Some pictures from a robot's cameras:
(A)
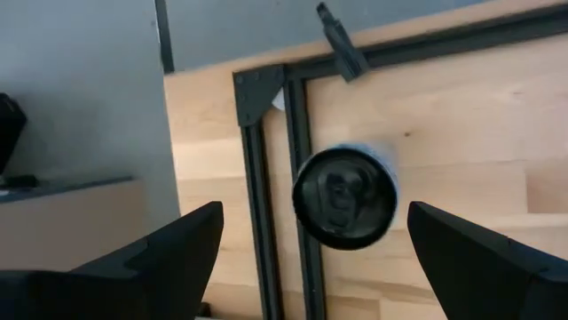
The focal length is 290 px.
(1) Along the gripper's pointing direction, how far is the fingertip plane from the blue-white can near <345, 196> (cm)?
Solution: 4.1 centimetres
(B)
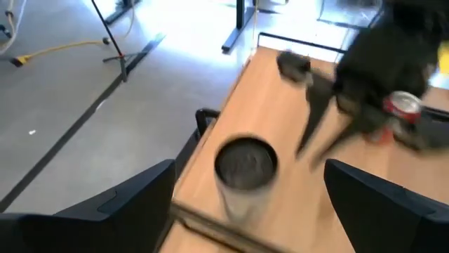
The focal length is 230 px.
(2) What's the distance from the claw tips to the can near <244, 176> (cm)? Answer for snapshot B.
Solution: 7.7 centimetres
